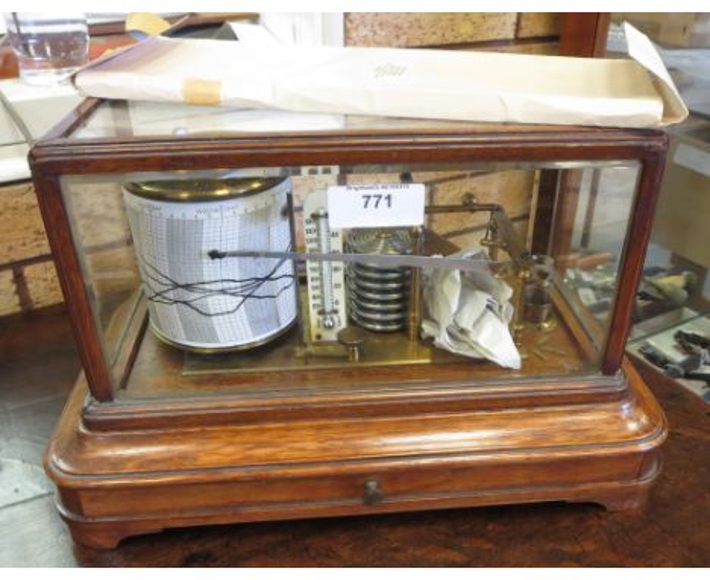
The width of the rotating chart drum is 9 cm.
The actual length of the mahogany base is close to 34 cm.
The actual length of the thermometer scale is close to 9 cm.
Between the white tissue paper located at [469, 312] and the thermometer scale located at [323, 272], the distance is 9 cm.
